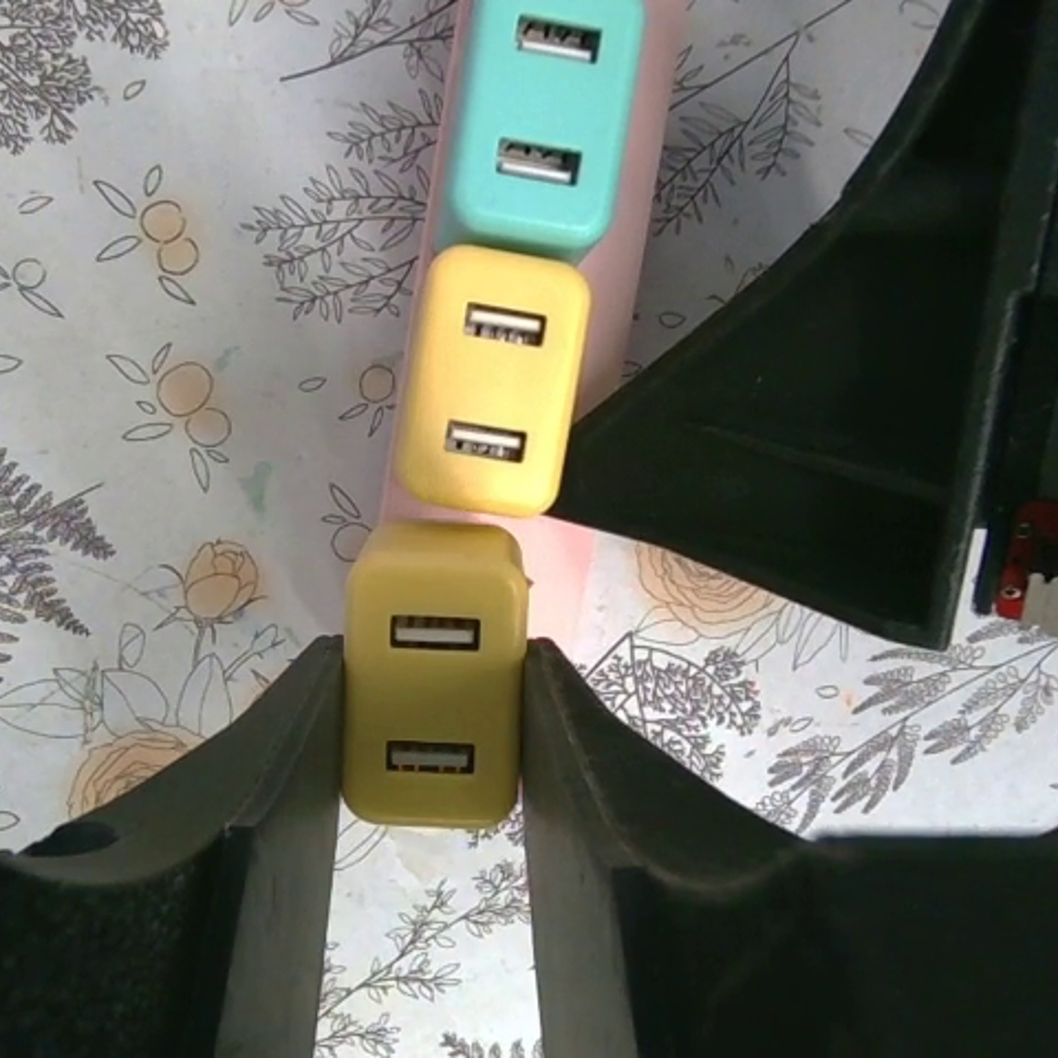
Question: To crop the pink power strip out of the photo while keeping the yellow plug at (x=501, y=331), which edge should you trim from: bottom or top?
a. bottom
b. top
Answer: a.

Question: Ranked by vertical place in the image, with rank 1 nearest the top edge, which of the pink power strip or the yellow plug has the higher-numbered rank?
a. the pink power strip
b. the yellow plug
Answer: a.

